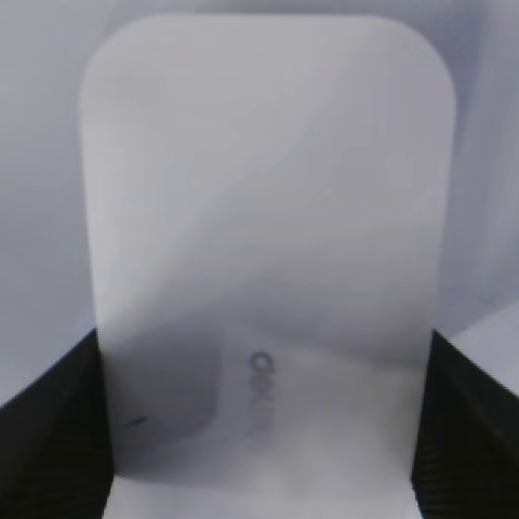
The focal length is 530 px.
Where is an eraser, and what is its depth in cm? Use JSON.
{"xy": [263, 216], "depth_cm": 8.9}
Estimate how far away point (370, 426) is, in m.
0.101
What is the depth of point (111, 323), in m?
0.096
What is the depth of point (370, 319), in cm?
9.4
